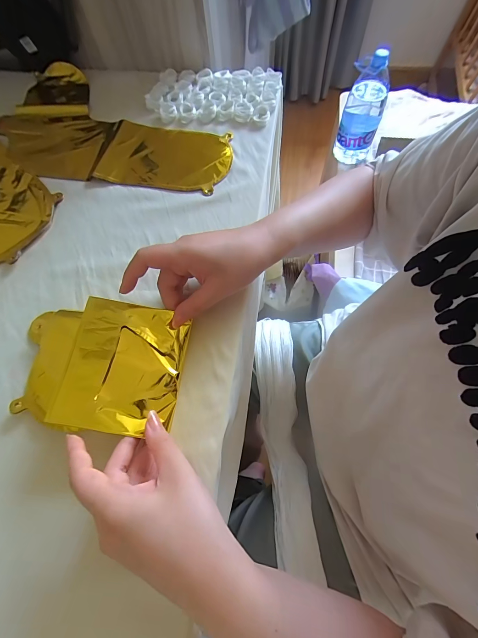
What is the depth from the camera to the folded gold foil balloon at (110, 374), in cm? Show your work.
Edges: (28, 336), (182, 367)
True span parallel to the image plane ≈ 15.7 cm
Span in pixels = √((182 - 28)² + (367 - 336)²) = 157 px
Focal length ≈ 280 px
Depth = focal length · true span / span in pixels = 280 · 15.7 / 157 = 28.0 cm
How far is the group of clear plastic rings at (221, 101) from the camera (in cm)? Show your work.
Edges: (145, 95), (278, 97)
True span parallel to the image plane ≈ 21.7 cm
Span in pixels = √((278 - 145)² + (97 - 95)²) = 133 px
Depth = focal length · true span / span in pixels = 280 · 21.7 / 133 = 45.7 cm
